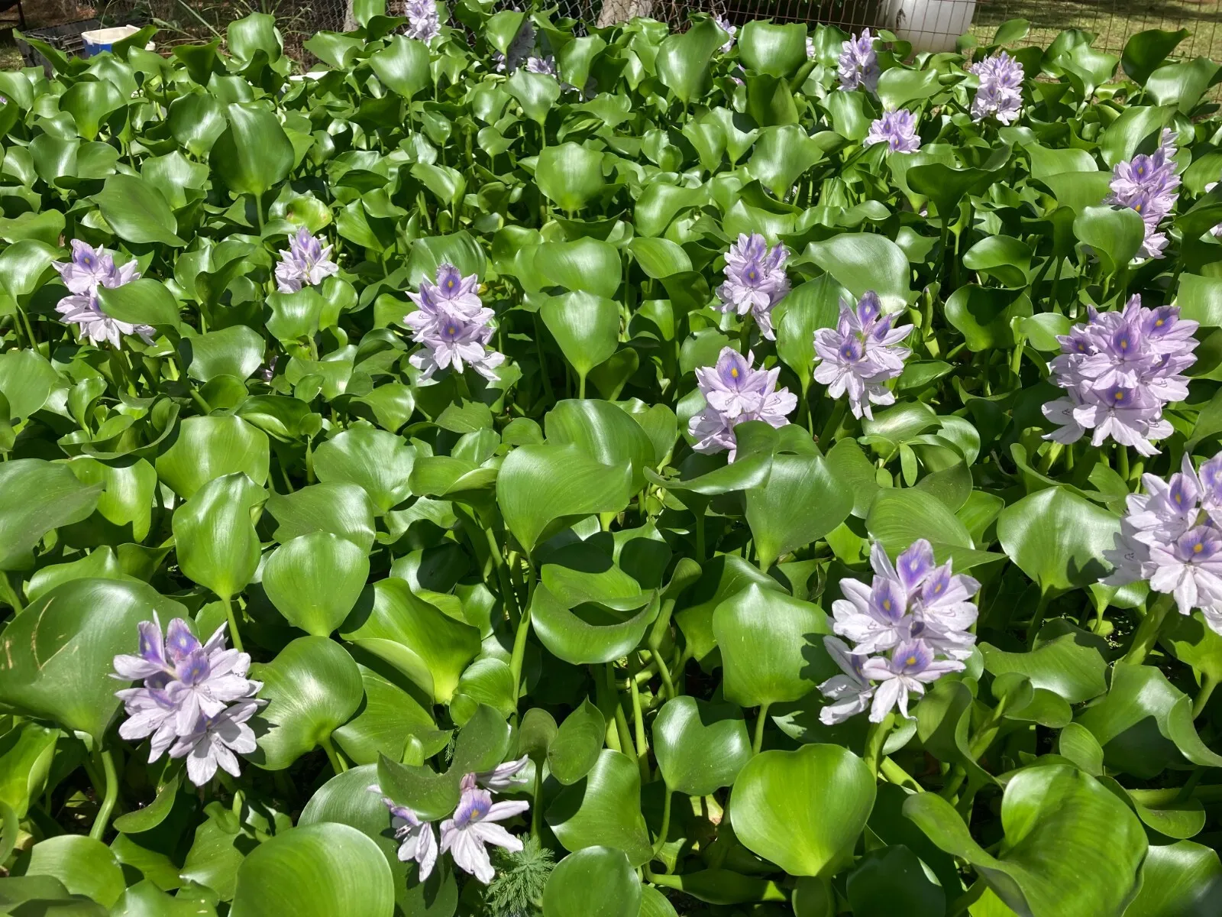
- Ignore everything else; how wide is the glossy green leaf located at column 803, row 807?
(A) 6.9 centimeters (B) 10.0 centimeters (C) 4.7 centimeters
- B
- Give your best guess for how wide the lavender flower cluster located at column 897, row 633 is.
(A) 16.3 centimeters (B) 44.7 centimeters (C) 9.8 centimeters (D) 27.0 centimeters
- C
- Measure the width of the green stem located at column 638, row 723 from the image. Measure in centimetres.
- 1.0 centimeters
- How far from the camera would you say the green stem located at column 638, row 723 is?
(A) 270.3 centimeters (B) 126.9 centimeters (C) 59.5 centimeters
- B
